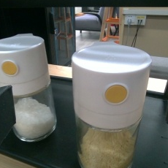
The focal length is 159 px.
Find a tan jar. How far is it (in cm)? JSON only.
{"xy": [110, 102], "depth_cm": 10.7}
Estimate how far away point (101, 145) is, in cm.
13.3
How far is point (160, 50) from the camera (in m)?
1.393
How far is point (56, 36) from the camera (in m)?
1.658
